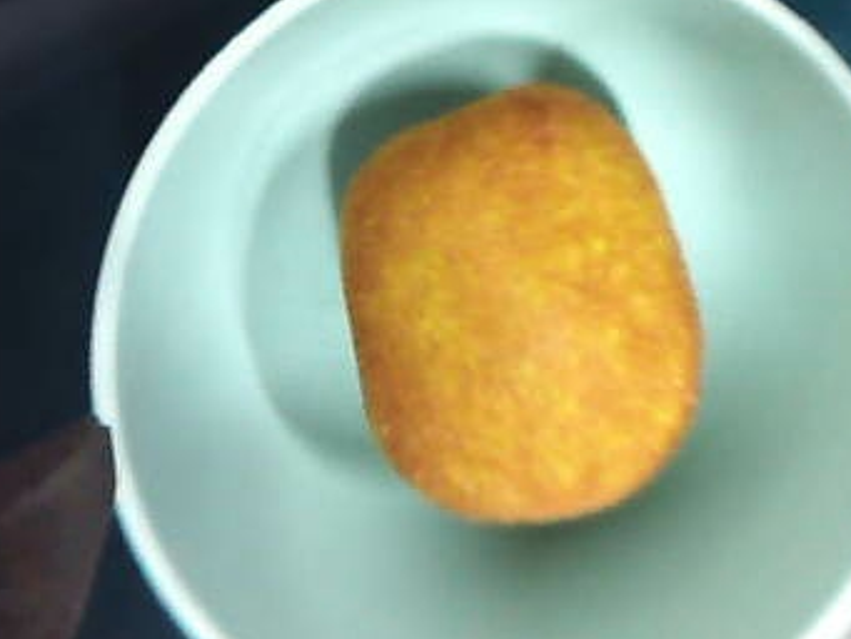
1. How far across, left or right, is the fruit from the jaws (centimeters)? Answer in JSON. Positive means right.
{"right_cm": -0.3}
